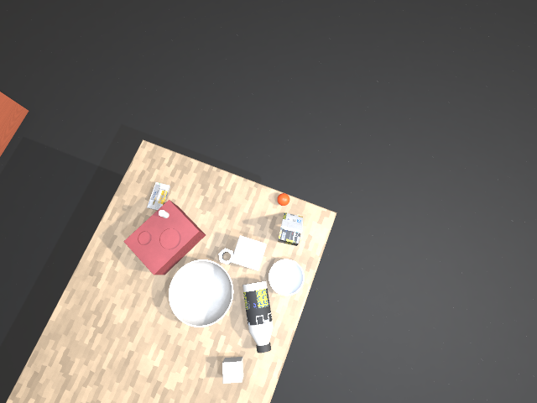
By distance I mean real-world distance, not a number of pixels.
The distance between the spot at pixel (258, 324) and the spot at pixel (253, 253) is 14.3cm.
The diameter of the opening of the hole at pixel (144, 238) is 2.9cm.
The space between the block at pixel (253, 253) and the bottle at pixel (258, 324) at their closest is 2.4cm.
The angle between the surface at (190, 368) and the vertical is 90 deg.
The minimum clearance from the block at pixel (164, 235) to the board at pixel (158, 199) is 1.8cm.
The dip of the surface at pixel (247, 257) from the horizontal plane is 0 deg.
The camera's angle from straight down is 13 deg.
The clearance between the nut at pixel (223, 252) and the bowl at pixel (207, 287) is 1.4cm.
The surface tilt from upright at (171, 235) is 90 deg.
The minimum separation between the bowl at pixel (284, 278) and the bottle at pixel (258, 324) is 0.7cm.
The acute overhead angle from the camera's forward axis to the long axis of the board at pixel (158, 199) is 17 deg.
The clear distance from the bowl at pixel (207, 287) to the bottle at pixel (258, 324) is 2.1cm.
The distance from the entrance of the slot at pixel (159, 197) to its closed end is 0.5cm.
